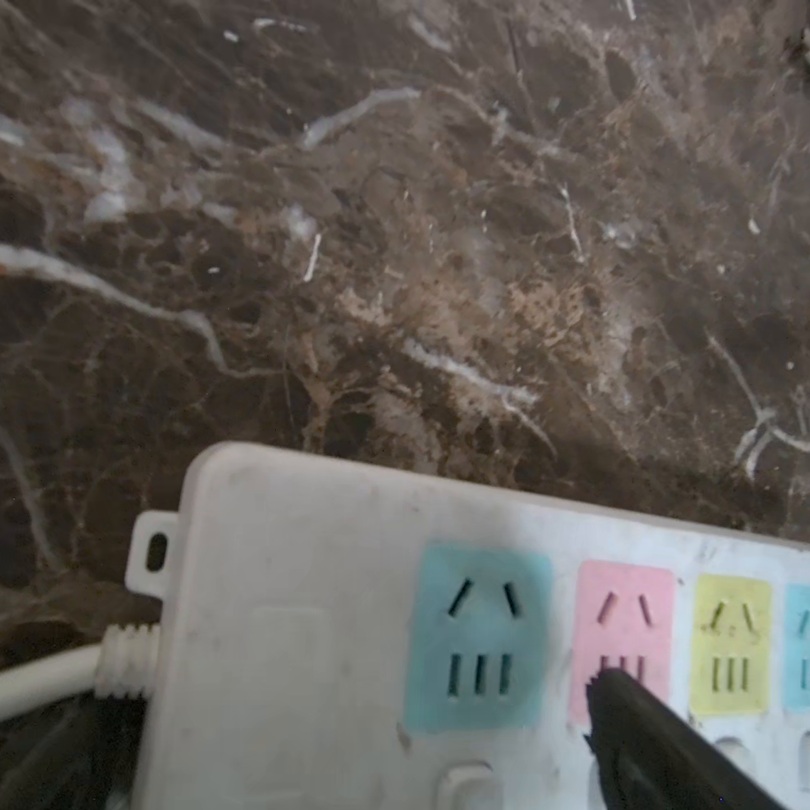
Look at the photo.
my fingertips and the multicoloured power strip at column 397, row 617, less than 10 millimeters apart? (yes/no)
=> no
